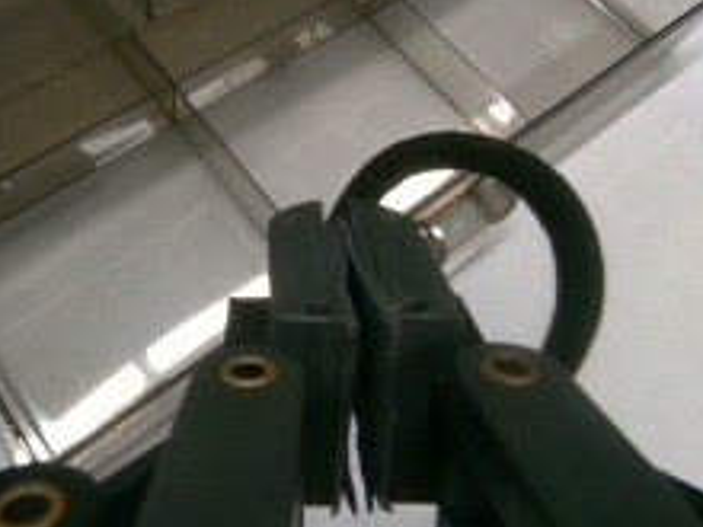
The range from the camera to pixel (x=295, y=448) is 5.9 centimetres.
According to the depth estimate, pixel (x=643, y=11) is 24.0 centimetres from the camera.
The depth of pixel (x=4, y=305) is 16.2 centimetres.
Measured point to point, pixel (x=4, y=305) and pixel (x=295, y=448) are 13.1 centimetres apart.
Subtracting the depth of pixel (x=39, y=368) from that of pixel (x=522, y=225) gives 4.1 centimetres.
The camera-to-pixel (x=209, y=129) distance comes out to 18.7 centimetres.
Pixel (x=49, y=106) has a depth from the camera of 17.5 centimetres.
